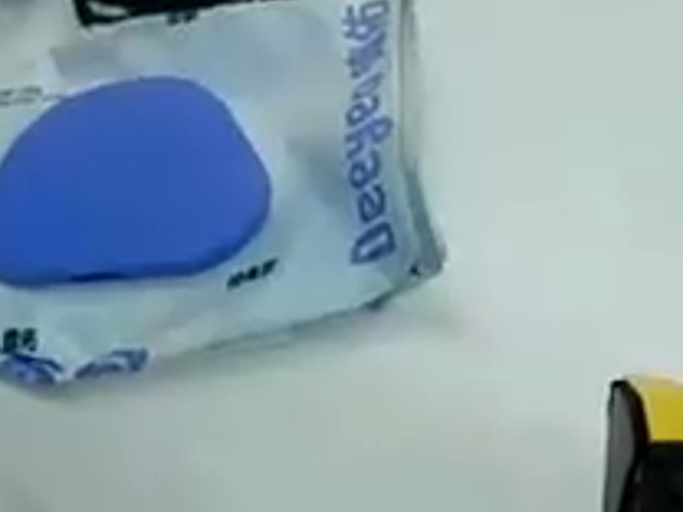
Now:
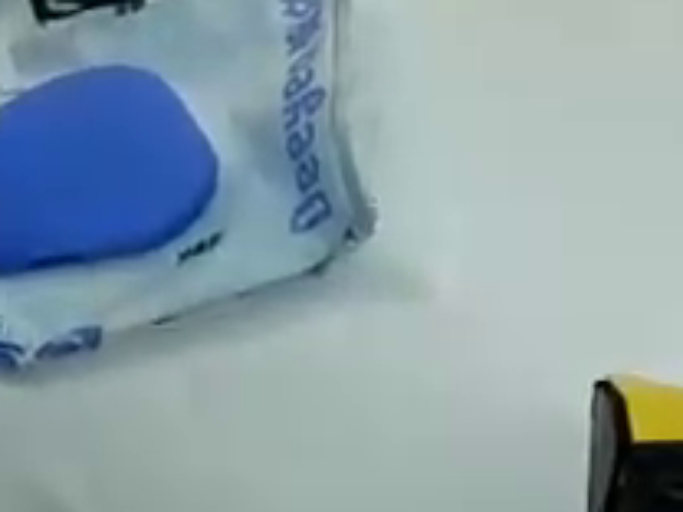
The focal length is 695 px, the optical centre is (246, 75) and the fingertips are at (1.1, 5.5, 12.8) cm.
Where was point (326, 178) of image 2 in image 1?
[392, 211]
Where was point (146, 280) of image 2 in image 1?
[195, 303]
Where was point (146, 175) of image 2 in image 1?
[196, 194]
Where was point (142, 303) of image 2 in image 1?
[191, 327]
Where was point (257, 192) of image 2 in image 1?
[316, 219]
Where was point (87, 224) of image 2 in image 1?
[132, 241]
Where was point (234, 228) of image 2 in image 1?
[290, 255]
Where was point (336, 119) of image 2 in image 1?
[404, 152]
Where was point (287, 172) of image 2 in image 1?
[348, 201]
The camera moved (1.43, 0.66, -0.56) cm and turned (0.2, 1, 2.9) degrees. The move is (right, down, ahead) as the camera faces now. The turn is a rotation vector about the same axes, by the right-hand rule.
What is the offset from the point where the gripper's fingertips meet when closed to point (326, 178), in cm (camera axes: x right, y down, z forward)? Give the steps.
Same point in image 1: (392, 211)
Lens distortion: small
Without the rotation = (392, 211) rotated by (-0.2, -1, -2.9) degrees = (386, 206)
Parallax in x = 386 − 326 = 60 px
Pixels from centre = 386 − 246 = 140 px
Depth = (focal length × move right − pixels from centre × move ahead) ÷ parallax = (695 × 1.43 − 140 × (-0.56)) ÷ 60 = (993.85 − (-78.4)) ÷ 60 = 1072.25 ÷ 60 = 17.9 cm
Right of the camera = (x − centre x) × depth ÷ focal length = (326 − 246) × 17.9 ÷ 695 = 2.1 cm
Down from the camera = (y − centre y) × depth ÷ focal length = (178 − 75) × 17.9 ÷ 695 = 2.7 cm
From the fingertips = (right, down, depth) − fingertips = (2.1, 2.7, 17.9) − (1.1, 5.5, 12.8) = (1.0, -2.8, 5.1) cm
Would closing now pinch that exact spot? no
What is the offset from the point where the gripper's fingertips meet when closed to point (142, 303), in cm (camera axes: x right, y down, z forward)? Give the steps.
Same point in image 1: (191, 327)
Lens distortion: small
Without the rotation = (191, 327) rotated by (-0.2, -1, -2.9) degrees = (192, 333)
Parallax in x = 192 − 142 = 50 px
Pixels from centre = 192 − 246 = -54 px
Depth = (focal length × move right − pixels from centre × move ahead) ÷ parallax = (695 × 1.43 − (-54) × (-0.56)) ÷ 50 = (993.85 − 30.24) ÷ 50 = 963.61 ÷ 50 = 19.3 cm
Right of the camera ≈ -3.0 cm
Down from the camera ≈ 6.7 cm
From the fingertips = (right, down, depth) − fingertips = (-3.0, 6.7, 19.3) − (1.1, 5.5, 12.8) = (-4.1, 1.2, 6.5) cm
Would closing now pinch that exact spot? no
